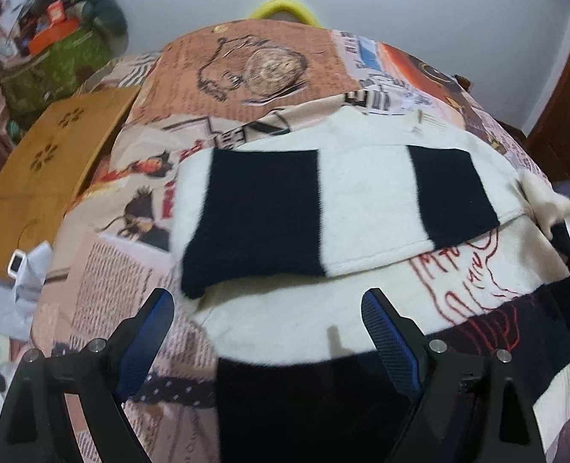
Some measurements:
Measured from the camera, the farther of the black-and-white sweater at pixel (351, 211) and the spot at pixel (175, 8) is the spot at pixel (175, 8).
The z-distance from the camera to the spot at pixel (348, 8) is 93.0 centimeters.
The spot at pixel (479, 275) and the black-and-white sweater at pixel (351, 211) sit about 13.6 centimeters from each other.
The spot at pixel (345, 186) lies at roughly 22.7 centimeters from the camera.
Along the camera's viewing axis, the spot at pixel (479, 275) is 18.5 centimeters out.
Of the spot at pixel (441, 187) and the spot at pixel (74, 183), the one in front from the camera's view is the spot at pixel (441, 187).
